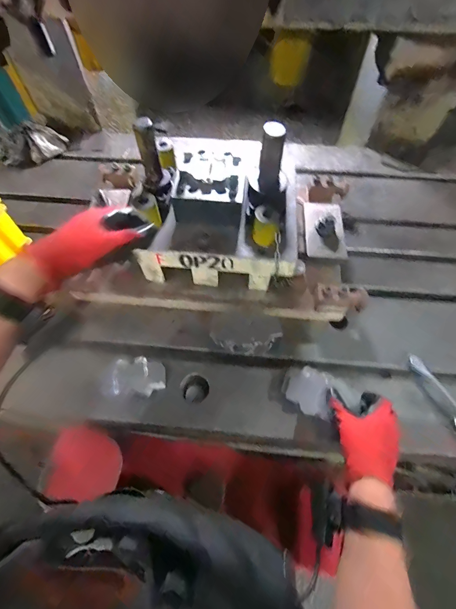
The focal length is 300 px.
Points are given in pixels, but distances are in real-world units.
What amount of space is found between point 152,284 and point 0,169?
0.680 meters

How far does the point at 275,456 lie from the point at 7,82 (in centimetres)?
177.1

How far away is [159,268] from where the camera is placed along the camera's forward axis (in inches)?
22.21

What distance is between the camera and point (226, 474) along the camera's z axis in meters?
0.598

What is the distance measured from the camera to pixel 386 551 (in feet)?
1.091

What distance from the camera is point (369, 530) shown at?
1.152 feet

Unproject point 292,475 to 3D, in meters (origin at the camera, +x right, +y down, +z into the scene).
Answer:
(0.122, 0.322, 0.557)

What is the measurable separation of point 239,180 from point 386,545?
0.556 meters

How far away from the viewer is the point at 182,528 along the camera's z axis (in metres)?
0.278

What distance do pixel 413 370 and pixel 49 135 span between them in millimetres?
1117

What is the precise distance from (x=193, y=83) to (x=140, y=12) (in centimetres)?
39.0

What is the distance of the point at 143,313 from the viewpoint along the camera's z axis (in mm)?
607

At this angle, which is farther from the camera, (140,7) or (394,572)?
(140,7)

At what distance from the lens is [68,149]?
2.952ft

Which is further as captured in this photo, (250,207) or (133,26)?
(133,26)

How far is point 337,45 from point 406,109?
36.01 inches

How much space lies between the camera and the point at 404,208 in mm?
857

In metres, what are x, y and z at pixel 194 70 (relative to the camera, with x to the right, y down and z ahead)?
(-0.142, -0.988, 1.250)

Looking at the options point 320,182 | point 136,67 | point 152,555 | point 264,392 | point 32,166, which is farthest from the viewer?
point 136,67

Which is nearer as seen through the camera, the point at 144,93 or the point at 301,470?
the point at 301,470

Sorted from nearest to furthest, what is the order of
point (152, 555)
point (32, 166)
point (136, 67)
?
point (152, 555) < point (32, 166) < point (136, 67)

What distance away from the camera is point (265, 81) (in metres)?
1.564

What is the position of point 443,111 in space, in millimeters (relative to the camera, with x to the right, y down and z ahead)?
(623, -557, 856)
